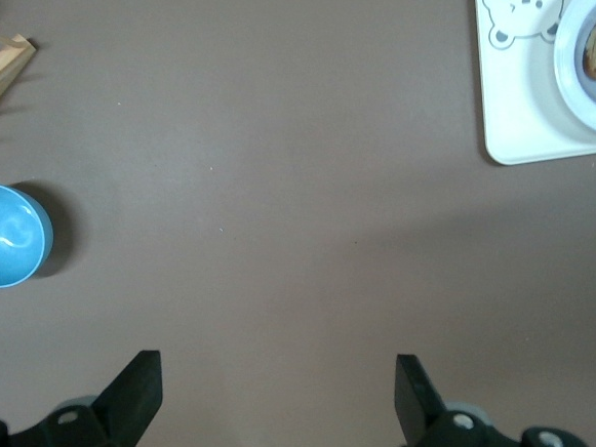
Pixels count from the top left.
Pixel 234,341 and the plate @ 579,88 sit about 582 mm from each other.
Pixel 176,346 and pixel 213,441 sit about 163 mm from each other.
Relative to the camera, pixel 176,346 sits at a depth of 582 mm.
Between pixel 213,441 and the plate @ 579,88, the one that comes first in depth is the plate @ 579,88.
Measured from the camera, the farther of pixel 234,341 and pixel 152,381 is pixel 234,341.
Pixel 37,31 is at a depth of 523 mm.
Going straight from pixel 37,31 to pixel 201,332 covers 460 mm.
